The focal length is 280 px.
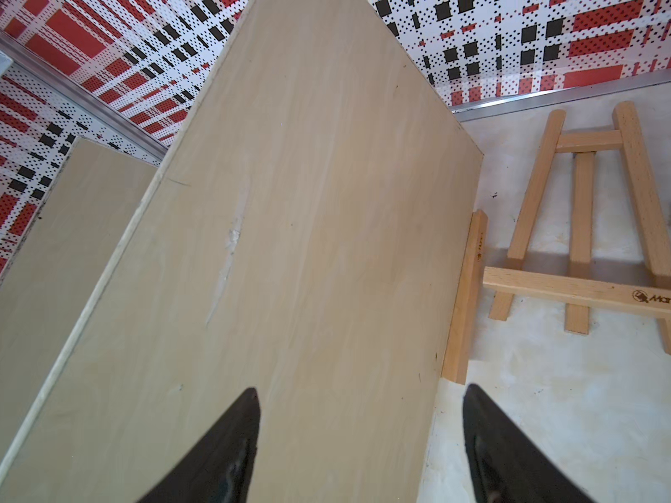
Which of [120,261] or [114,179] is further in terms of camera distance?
[114,179]

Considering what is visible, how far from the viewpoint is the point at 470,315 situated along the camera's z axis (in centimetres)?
31.2

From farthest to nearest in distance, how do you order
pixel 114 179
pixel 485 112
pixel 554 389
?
pixel 485 112, pixel 114 179, pixel 554 389

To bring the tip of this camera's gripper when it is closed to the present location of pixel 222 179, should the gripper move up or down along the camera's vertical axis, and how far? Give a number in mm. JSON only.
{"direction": "up", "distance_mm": 91}

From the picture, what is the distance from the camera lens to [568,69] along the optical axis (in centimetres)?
40.3

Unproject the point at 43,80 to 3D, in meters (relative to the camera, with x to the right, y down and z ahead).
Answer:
(-0.634, -0.347, 0.656)

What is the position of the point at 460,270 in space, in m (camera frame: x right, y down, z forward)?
(0.151, 0.022, 0.329)

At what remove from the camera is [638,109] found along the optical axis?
1.106 feet

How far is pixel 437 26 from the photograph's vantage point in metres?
0.41

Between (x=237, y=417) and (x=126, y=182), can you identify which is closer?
(x=237, y=417)

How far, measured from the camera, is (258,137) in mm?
191

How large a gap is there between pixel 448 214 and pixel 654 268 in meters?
0.21

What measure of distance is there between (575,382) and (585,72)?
41.9 centimetres

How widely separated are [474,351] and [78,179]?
469 mm

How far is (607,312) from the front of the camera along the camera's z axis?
28.6 centimetres

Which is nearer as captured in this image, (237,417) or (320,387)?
(237,417)

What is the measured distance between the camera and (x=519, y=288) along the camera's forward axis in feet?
0.97

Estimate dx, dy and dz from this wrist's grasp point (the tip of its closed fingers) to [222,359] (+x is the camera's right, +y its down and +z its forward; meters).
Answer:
(-0.075, 0.012, 0.082)

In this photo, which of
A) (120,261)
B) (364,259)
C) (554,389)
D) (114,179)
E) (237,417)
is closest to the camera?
(237,417)

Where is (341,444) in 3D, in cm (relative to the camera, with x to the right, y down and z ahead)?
(0.6, 14.5, 22.8)

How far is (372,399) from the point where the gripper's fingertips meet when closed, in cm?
17.1

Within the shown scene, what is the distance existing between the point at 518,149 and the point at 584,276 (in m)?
0.20

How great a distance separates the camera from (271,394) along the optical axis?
0.637ft

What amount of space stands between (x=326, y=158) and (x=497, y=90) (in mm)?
426

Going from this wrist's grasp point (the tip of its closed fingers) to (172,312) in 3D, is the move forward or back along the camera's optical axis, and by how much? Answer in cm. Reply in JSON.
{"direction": "forward", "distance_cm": 6.7}

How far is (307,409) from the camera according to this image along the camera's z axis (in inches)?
8.27

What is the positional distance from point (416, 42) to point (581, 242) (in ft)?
1.21
